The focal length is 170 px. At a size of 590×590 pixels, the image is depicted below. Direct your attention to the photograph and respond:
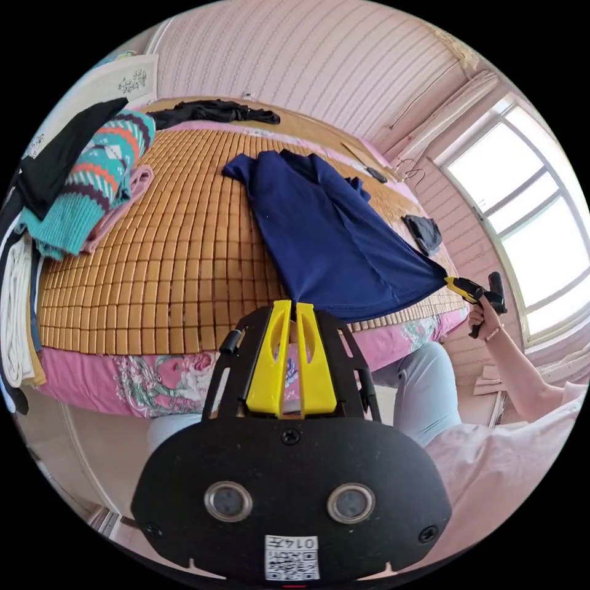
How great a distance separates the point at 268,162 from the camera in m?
0.370

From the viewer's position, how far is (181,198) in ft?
1.004

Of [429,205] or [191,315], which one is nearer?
[191,315]

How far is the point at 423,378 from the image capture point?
400 millimetres

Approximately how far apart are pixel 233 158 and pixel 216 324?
52.7cm

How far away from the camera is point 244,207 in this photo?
0.360 metres

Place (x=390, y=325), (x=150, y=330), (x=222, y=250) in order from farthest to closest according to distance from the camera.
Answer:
(x=390, y=325) > (x=222, y=250) > (x=150, y=330)

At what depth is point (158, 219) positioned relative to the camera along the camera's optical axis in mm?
267

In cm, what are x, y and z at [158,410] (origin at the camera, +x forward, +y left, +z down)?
(18.7, 22.0, 17.4)

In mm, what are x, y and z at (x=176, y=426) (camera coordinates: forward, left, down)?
(188, 190, 196)

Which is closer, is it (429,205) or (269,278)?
(269,278)

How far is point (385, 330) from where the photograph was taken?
0.403 m

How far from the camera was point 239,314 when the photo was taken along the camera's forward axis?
10.89 inches

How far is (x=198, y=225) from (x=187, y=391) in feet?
1.006

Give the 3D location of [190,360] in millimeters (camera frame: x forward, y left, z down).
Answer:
(225, 162, 90)

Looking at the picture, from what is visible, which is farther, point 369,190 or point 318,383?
point 369,190

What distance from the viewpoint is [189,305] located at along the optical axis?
24.9cm

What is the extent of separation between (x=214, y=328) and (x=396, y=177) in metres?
1.665

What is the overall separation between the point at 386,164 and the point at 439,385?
1.812 m

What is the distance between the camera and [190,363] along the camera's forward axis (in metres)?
0.224

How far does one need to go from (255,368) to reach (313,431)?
0.038 metres

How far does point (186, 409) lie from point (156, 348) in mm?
107

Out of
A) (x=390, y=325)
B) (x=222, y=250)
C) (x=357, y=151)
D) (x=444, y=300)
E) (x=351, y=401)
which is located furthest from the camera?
(x=357, y=151)
